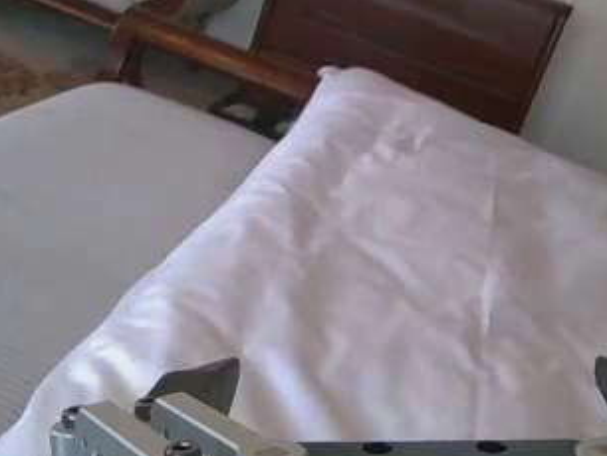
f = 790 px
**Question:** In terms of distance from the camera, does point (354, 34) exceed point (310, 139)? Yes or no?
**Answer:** Yes

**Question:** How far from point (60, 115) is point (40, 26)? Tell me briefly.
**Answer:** About 2.2 meters apart.

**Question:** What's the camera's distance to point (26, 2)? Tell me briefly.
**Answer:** Point (26, 2) sits about 3.6 meters away.

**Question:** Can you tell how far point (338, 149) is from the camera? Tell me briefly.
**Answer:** It's roughly 1.2 meters from the lens.

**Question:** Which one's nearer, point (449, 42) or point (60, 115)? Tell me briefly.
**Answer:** Closer: point (60, 115)

